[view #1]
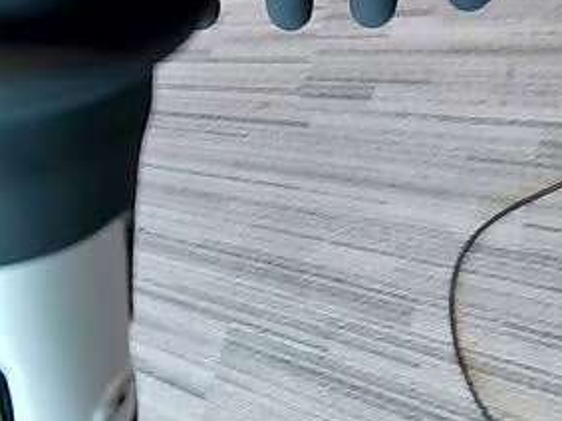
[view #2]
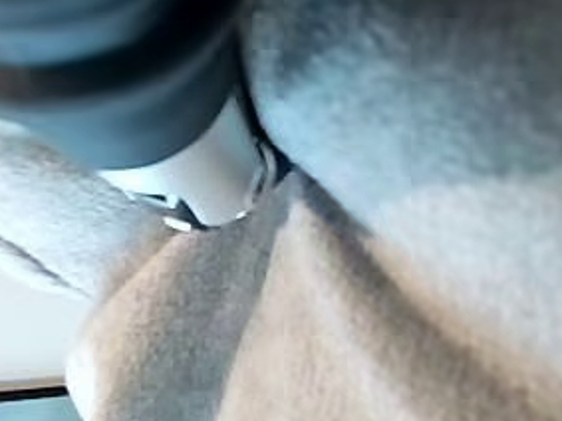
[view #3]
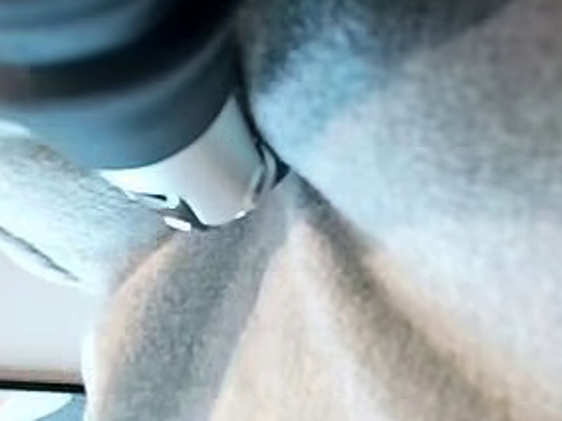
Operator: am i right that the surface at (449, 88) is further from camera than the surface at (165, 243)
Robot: no
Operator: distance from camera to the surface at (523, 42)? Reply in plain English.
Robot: It's about 8.4 cm away.
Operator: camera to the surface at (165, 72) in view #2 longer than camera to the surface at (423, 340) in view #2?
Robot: no
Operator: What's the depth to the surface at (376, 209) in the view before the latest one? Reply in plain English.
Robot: 10.1 cm, roughly.
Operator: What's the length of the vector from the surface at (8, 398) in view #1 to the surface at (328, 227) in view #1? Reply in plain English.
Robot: Roughly 74.9 cm.
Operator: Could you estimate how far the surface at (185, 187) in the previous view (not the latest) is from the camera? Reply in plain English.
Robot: Roughly 10.1 cm.
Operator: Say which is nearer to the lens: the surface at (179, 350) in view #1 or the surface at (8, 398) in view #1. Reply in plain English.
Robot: The surface at (8, 398) in view #1 is in front.
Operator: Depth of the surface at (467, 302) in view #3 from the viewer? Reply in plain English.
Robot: 9.3 cm from the camera.
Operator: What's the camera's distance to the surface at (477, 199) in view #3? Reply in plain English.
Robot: The surface at (477, 199) in view #3 sits about 8.8 cm away.
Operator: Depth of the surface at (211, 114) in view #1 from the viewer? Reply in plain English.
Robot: I'd estimate 96.4 cm.
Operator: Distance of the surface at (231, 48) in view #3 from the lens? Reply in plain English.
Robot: It's about 8.7 cm away.
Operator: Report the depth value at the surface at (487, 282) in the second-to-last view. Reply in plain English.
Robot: 9.5 cm.
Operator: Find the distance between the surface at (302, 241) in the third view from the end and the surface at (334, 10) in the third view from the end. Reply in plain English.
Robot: Roughly 33.9 cm.
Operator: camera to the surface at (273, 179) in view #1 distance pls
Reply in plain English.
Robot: Looks like 86.8 cm.
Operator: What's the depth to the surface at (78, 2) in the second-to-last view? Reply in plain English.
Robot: Approximately 5.9 cm.
